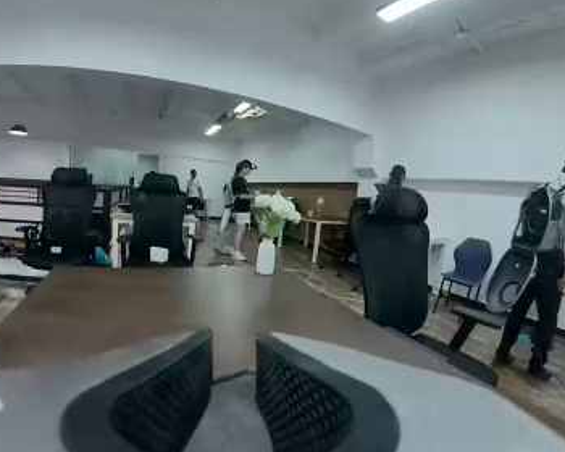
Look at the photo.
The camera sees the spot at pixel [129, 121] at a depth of 163.9 in.
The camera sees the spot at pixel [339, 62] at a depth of 121.9 in.
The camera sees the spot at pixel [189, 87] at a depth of 85.2 in.
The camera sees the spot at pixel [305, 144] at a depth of 201.8 in.
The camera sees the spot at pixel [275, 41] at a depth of 99.4 in.
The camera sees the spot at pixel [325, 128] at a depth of 181.3 in.
